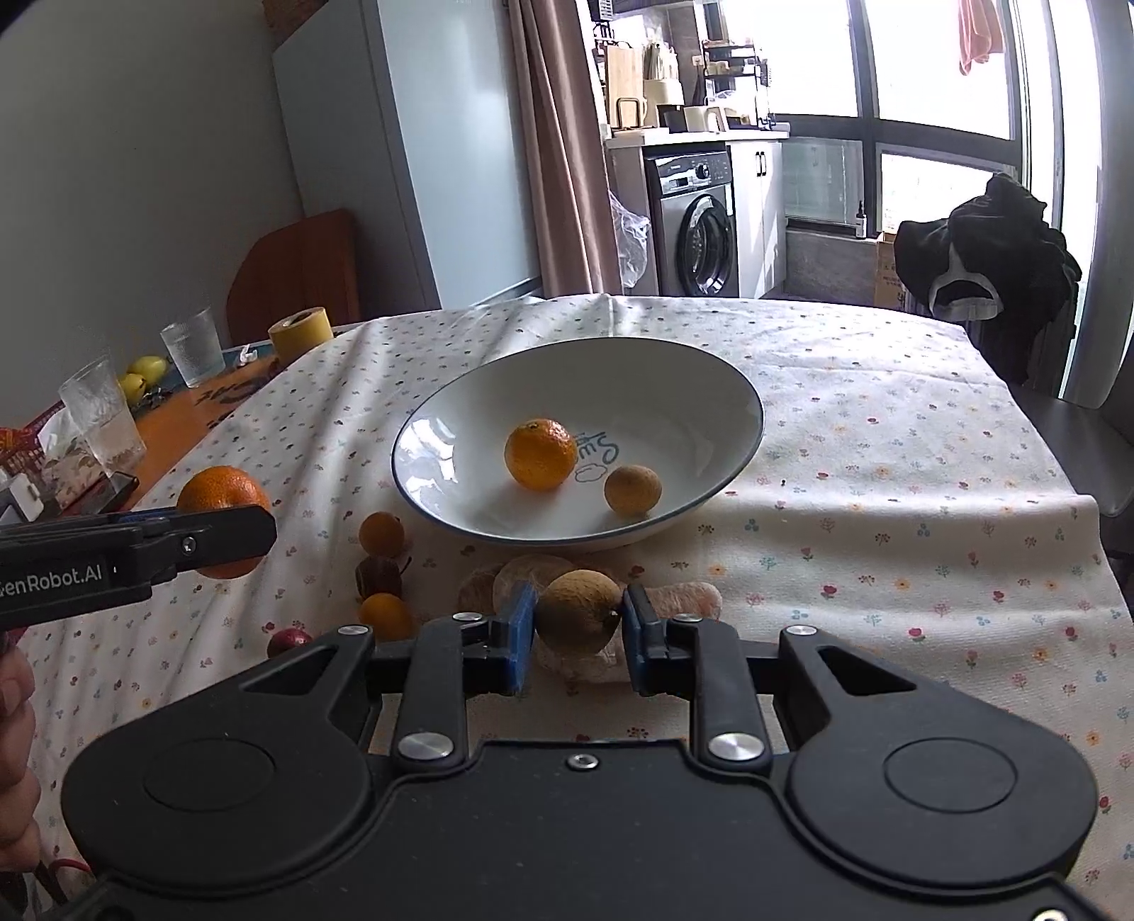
Query: Compare the orange @ (541, 452) with the bowl: which one is closer to the camera?
Result: orange
Query: Tell me how wide the orange @ (541, 452) is. Use centimetres. Digits only.
Result: 3.8
